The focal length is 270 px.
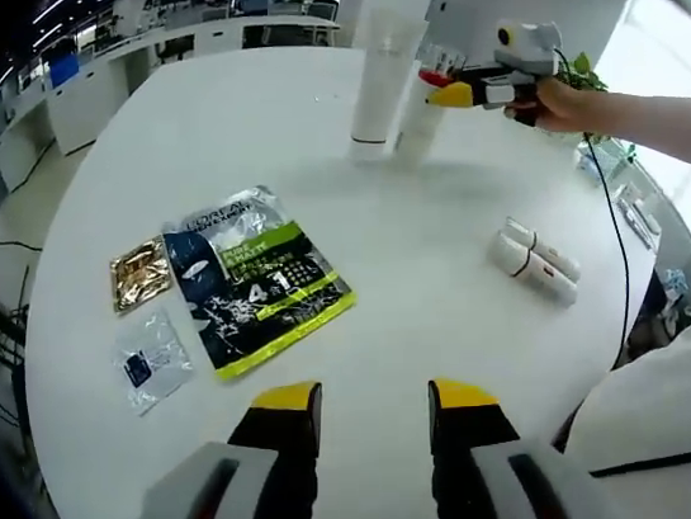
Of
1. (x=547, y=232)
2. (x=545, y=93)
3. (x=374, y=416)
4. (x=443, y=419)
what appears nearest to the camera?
(x=443, y=419)

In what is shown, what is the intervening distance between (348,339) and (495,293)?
0.496 feet

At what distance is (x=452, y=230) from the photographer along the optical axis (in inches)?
10.58

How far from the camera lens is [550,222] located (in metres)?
0.328

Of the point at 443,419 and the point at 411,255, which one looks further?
the point at 411,255

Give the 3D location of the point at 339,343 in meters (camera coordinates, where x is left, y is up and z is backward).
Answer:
(0.005, -0.059, -0.183)

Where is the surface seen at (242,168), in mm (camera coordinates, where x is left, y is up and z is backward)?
(117, 102, -274)

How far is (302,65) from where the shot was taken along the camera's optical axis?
0.548 metres

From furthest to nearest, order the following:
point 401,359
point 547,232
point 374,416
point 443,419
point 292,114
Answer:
point 292,114, point 547,232, point 401,359, point 374,416, point 443,419

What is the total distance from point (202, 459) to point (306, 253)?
182 millimetres

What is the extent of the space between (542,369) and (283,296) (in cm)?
24.2

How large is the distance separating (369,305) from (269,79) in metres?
0.522

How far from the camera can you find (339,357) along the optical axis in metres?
0.177

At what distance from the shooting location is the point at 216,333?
0.169m

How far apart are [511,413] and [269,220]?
0.887 ft

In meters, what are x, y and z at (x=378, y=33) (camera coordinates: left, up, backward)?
(-0.025, 0.217, -0.187)

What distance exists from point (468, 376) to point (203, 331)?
0.659 feet

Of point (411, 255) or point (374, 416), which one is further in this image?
point (411, 255)

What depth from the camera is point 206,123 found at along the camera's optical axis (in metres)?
0.324

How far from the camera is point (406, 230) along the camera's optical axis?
25.7 centimetres

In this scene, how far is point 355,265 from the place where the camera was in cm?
22.3

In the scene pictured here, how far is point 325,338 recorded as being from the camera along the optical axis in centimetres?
18.4
